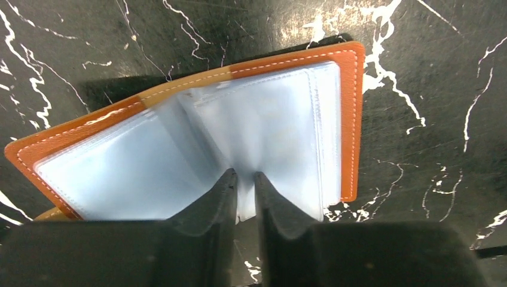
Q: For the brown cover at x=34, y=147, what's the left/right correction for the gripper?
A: 3.7 inches to the left
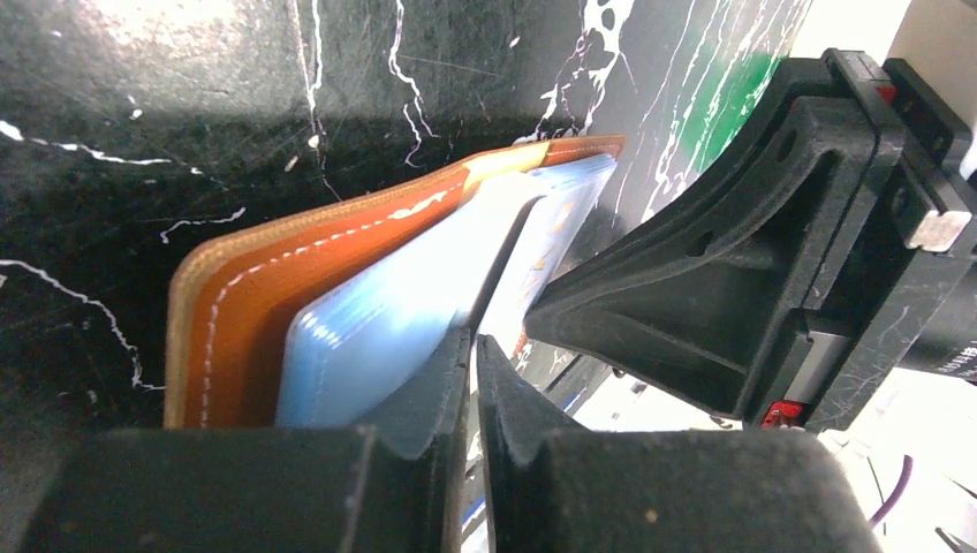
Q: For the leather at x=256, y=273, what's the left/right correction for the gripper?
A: 1.2 inches to the left
